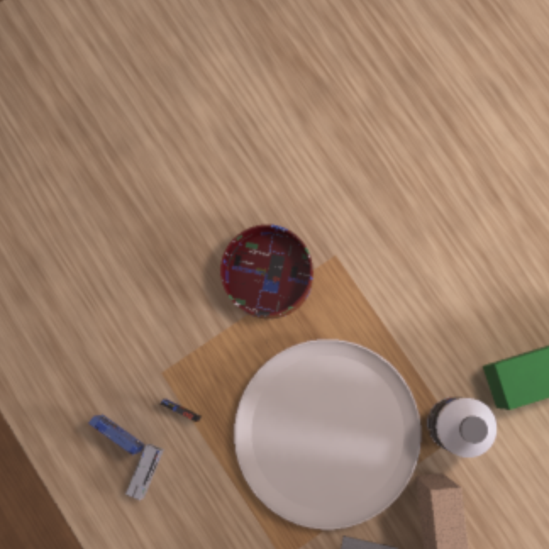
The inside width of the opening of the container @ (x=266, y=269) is 11 centimeters.
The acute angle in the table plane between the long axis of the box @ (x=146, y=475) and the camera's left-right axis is 68°.
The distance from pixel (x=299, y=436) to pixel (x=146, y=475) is 20 centimeters.
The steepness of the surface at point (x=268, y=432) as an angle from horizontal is 0°.
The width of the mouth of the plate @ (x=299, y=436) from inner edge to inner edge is 23 centimeters.
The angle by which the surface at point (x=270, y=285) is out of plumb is 90°.
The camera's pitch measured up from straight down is 9°.
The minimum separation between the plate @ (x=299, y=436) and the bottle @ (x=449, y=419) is 1 centimeter.
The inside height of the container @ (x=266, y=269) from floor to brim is 5 centimeters.
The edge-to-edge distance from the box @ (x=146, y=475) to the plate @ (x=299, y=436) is 9 centimeters.
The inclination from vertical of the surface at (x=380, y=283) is 90°.
